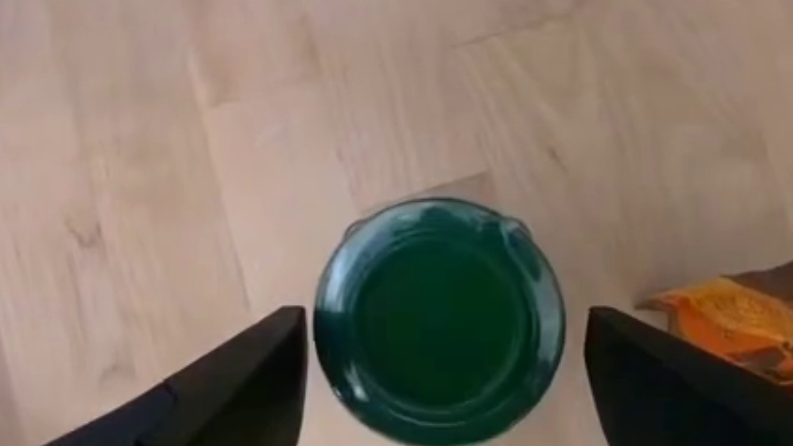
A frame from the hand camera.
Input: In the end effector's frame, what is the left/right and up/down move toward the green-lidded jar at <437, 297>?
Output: 0.3 cm left, 1.1 cm up
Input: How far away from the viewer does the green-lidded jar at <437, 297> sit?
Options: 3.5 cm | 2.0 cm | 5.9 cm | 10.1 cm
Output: 10.1 cm
